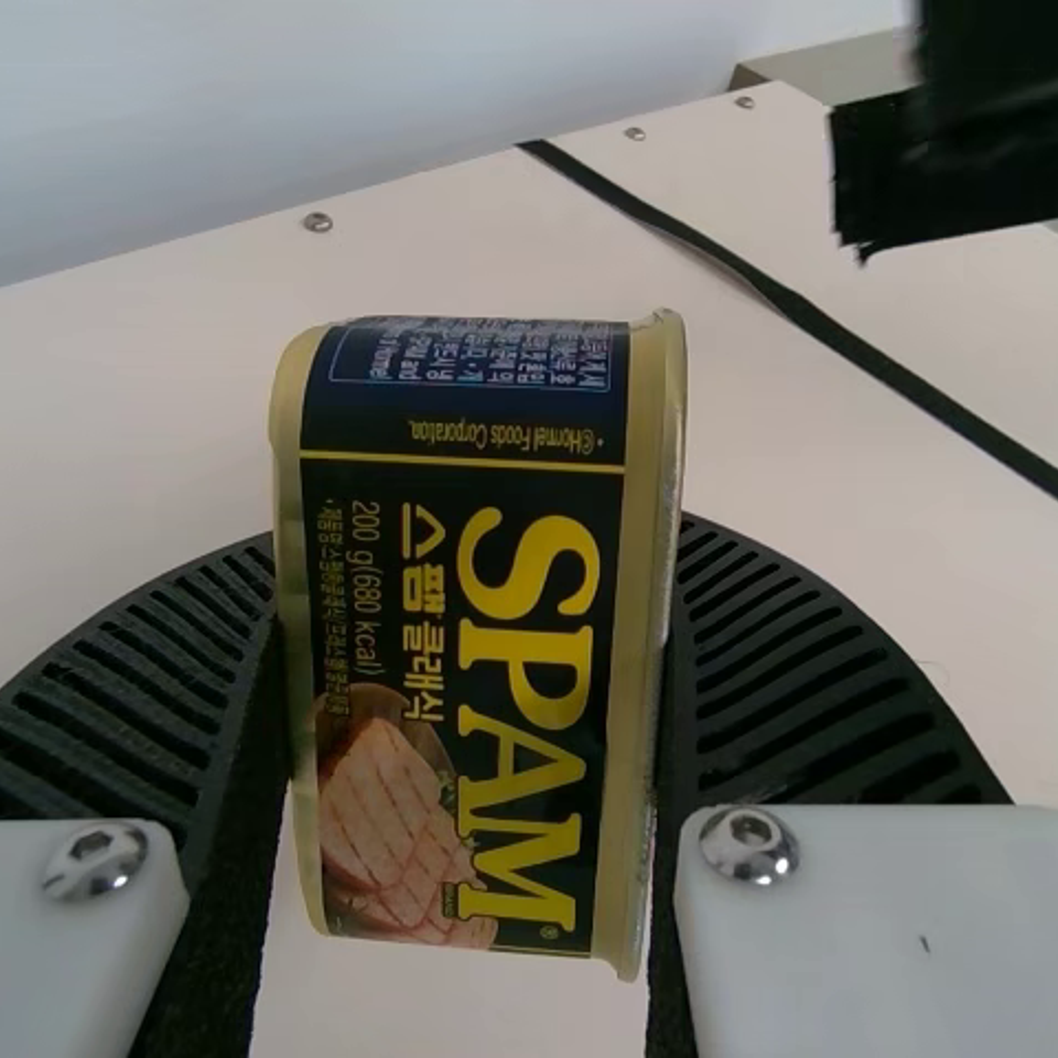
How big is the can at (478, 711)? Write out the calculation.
Physical size ≈ 8.2 cm
Endpoints: (478, 320), (478, 946)
Apparent size = 946 − 320 = 626 px
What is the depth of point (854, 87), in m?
0.716
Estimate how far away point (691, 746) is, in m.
0.087
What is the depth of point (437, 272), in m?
0.414
